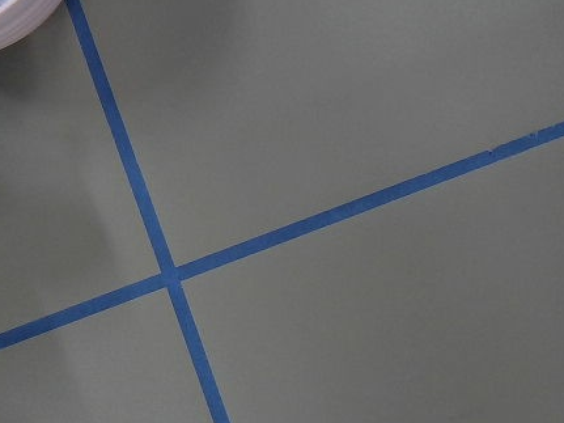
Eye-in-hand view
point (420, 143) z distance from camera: 16.6 inches
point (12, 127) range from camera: 16.7 inches
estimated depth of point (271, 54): 16.9 inches
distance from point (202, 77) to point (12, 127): 5.4 inches
